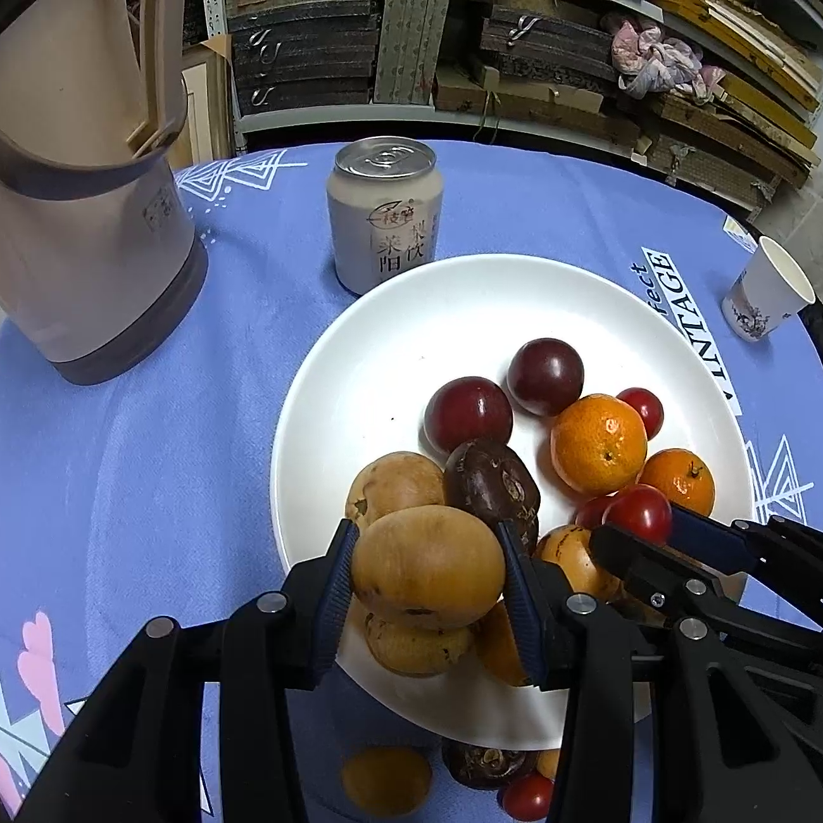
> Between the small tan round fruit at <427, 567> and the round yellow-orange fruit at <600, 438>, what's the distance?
103 millimetres
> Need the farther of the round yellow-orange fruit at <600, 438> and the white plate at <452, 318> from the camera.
the white plate
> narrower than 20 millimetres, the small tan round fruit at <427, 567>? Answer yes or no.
no
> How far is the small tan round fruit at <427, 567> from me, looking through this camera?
90 millimetres
